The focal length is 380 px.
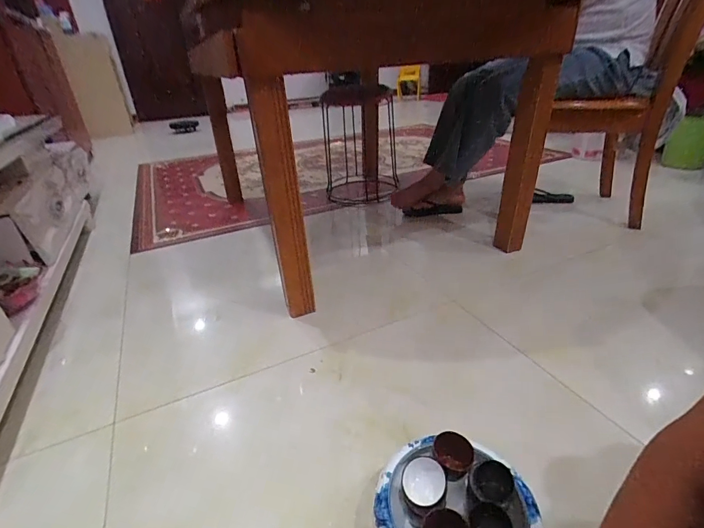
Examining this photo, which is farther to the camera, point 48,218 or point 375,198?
point 375,198

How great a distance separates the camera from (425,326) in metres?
0.895

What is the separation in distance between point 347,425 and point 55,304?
0.827m

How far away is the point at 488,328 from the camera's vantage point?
0.886m

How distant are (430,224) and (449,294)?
1.506ft

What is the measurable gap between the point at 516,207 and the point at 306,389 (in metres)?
0.868

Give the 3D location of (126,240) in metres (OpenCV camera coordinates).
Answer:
(-0.805, -0.083, 1.338)

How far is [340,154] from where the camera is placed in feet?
6.915

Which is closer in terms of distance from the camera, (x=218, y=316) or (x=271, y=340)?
(x=271, y=340)

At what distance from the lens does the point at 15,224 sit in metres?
0.930

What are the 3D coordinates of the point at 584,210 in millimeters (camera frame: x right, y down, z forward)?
(841, -195, 1358)

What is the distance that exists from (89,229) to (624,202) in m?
1.930

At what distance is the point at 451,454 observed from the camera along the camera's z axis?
20.20 inches

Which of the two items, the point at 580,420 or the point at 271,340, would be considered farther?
the point at 271,340

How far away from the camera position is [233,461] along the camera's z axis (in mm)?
627

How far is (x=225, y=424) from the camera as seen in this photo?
2.212 feet

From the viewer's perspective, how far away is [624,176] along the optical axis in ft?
4.475

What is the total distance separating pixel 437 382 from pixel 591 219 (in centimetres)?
92.7

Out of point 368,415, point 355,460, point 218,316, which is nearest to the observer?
point 355,460

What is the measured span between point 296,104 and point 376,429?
251.5 cm

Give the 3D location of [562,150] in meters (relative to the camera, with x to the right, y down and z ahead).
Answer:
(1.062, -0.573, 1.892)

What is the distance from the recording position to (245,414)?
0.694 m

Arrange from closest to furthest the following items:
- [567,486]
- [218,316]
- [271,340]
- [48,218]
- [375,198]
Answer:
[567,486] < [271,340] < [218,316] < [48,218] < [375,198]
